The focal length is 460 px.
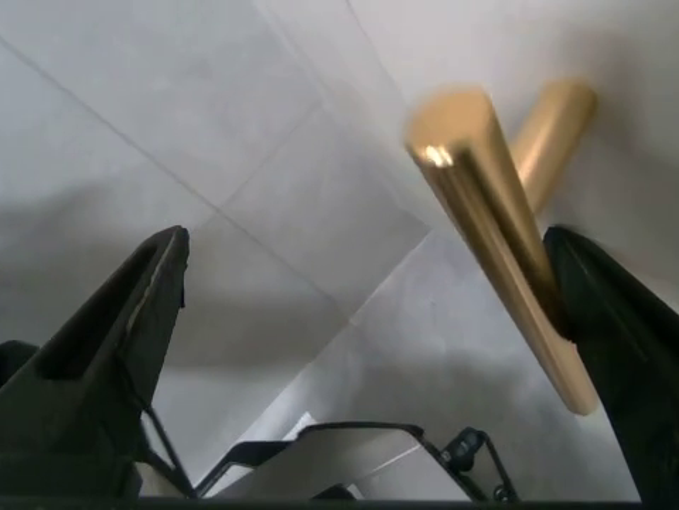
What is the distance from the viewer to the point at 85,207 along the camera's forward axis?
0.539 metres

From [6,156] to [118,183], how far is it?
0.110 metres

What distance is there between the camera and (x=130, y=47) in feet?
1.538

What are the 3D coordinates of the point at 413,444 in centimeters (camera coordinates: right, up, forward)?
(8.1, -20.7, 51.2)

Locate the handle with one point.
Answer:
(502, 242)

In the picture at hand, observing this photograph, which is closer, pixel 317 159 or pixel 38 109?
pixel 38 109

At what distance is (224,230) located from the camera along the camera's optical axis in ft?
2.132

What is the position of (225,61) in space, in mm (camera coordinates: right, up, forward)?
(-128, 217, 520)

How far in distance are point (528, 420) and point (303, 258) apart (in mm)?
413

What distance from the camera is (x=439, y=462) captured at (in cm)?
49.1

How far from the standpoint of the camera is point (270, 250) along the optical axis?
0.710m

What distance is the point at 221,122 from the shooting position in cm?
55.9

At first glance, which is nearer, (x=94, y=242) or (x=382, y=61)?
(x=382, y=61)

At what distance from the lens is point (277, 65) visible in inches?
21.67

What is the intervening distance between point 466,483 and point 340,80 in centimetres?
46.7

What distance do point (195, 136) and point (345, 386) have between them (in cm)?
52.8

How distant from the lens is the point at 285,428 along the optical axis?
0.902 meters

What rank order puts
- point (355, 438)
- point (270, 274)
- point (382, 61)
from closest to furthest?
1. point (382, 61)
2. point (355, 438)
3. point (270, 274)
